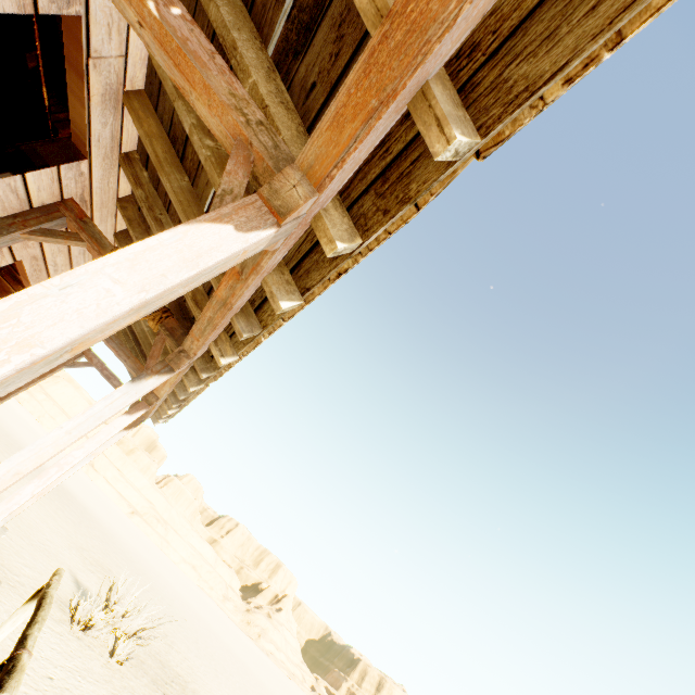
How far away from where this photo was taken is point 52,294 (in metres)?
0.98

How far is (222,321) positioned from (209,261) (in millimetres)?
1513

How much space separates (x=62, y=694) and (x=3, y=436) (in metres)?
23.2

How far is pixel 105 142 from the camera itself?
3.16m

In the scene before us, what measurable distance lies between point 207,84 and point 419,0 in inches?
39.3

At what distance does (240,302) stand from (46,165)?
225 cm

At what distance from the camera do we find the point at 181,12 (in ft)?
5.07

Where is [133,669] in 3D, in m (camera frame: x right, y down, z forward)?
(-4.43, 6.65, 7.18)

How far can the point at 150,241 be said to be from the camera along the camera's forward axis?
1172 mm

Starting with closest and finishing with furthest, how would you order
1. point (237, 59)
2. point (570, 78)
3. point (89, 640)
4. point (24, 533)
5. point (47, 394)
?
1. point (570, 78)
2. point (237, 59)
3. point (89, 640)
4. point (24, 533)
5. point (47, 394)

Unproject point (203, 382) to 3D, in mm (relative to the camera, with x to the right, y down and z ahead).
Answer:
(-1871, 459, 4520)

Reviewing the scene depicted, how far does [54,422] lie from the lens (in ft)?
239

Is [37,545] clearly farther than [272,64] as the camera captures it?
Yes

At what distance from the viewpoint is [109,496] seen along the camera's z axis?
254ft

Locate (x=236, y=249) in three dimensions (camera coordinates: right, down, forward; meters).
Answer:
(-0.43, -0.38, 1.35)

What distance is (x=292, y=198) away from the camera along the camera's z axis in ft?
4.82

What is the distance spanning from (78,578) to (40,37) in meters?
12.0

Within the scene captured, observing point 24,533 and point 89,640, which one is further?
point 24,533

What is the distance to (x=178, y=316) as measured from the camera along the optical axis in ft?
12.9

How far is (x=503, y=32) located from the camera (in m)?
1.11

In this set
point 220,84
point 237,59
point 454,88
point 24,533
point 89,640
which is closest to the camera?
point 454,88

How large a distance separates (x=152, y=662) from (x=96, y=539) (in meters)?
11.8
